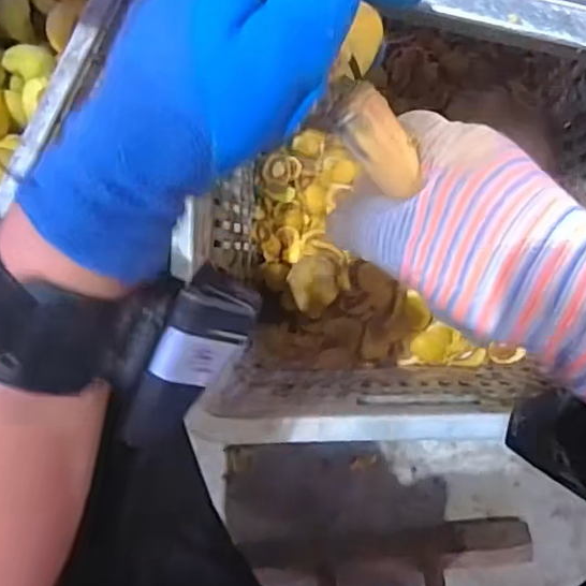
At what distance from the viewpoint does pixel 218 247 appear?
0.559 m

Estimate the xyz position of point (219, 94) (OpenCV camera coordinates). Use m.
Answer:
(-0.022, -0.061, 0.190)

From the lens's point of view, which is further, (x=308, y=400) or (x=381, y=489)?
(x=381, y=489)

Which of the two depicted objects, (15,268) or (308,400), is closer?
(15,268)

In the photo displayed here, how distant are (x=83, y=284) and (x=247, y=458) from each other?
1.885ft

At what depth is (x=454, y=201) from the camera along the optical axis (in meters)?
0.221

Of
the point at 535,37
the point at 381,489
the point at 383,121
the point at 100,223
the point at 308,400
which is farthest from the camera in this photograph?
the point at 381,489

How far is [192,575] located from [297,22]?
28.2cm

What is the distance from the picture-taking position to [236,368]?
1.986 feet

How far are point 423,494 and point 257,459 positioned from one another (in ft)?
0.615

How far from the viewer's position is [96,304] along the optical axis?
225 mm

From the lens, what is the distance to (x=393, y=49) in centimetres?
67.9

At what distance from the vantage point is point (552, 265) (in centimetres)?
20.7

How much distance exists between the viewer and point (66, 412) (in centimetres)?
24.5

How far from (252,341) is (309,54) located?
0.506m

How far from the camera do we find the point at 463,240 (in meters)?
0.217

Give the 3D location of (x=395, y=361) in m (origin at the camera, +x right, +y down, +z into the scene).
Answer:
(0.106, 0.064, 0.660)

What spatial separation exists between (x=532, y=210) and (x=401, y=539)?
0.616 metres

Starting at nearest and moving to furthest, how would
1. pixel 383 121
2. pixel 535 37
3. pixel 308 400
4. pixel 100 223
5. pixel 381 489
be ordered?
1. pixel 100 223
2. pixel 383 121
3. pixel 535 37
4. pixel 308 400
5. pixel 381 489

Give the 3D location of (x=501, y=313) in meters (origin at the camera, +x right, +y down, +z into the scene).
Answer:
(0.073, 0.006, 0.218)

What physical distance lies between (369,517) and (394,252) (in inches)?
22.79

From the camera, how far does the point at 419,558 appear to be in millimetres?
750

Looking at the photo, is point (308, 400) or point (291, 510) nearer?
point (308, 400)
